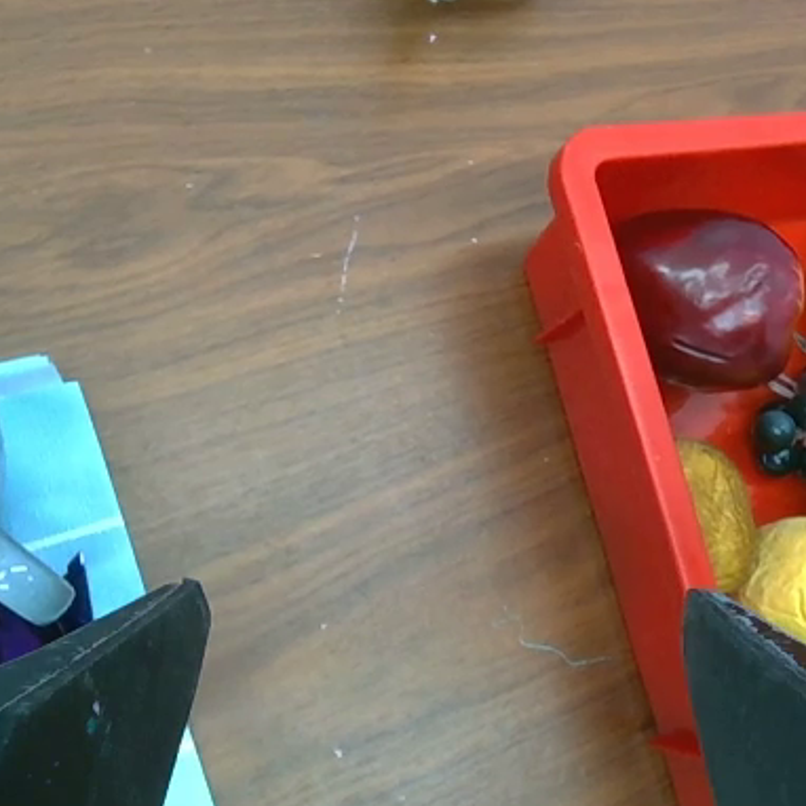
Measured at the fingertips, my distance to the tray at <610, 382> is 0.163 m.
